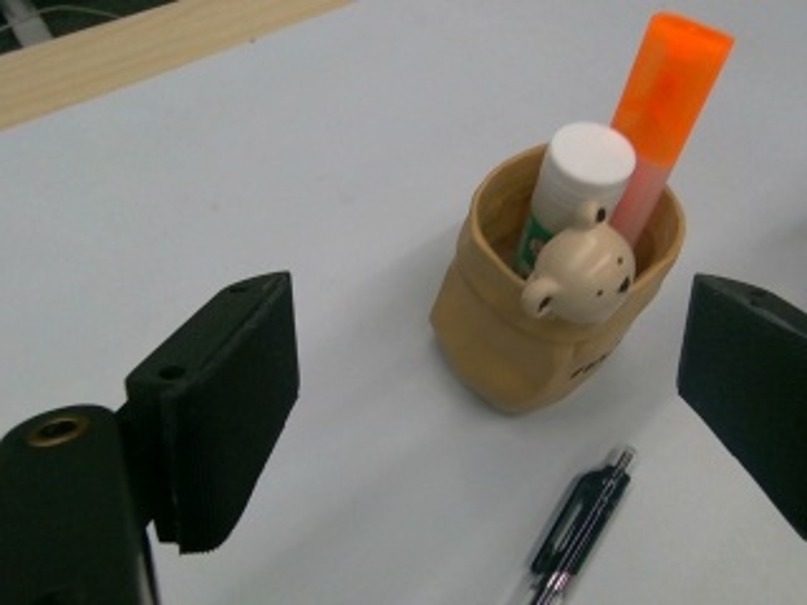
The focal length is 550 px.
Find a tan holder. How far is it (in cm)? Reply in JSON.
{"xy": [523, 359], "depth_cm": 18.9}
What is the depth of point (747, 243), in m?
0.284
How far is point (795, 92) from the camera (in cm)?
35.5
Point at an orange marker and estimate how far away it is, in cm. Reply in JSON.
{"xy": [682, 56], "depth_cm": 15.5}
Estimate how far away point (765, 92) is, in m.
0.352
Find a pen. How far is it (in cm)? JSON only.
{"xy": [601, 485], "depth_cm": 20.4}
